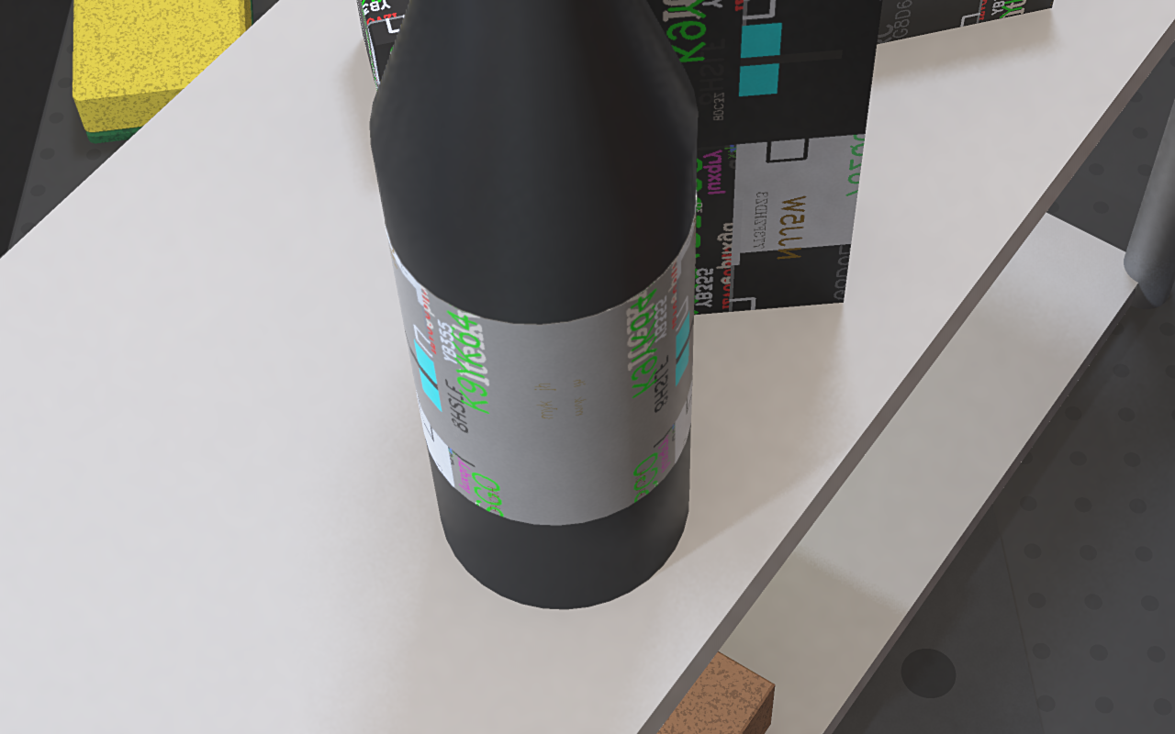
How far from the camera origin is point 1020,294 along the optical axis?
0.743 metres

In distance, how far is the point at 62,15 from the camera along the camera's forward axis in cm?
190.1

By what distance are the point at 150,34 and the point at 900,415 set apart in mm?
340

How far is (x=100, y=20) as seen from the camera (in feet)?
2.675

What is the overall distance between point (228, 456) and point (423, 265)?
0.464 feet

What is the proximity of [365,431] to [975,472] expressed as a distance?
11.17 inches

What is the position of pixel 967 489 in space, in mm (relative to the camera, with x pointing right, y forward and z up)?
(133, 698, -43)

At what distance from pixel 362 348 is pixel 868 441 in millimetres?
129

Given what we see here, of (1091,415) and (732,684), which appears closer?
(732,684)

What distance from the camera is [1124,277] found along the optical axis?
2.448 ft

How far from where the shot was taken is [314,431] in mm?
492

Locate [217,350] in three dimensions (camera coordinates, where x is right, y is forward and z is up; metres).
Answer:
(-0.094, 0.507, 0.004)

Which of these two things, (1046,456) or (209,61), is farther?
(209,61)

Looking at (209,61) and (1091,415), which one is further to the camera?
(209,61)

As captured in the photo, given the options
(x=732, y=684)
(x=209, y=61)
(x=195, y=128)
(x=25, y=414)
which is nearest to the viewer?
(x=25, y=414)

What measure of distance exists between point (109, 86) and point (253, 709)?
408 millimetres

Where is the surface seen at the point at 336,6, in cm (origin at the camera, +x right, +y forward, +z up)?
(-7.2, 57.2, 10.3)

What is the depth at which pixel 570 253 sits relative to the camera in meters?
0.351

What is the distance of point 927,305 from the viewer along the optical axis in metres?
0.508

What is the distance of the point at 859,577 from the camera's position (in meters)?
0.680

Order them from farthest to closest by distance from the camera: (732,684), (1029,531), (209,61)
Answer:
(209,61), (1029,531), (732,684)

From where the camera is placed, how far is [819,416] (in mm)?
490

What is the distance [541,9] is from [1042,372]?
1.452 feet
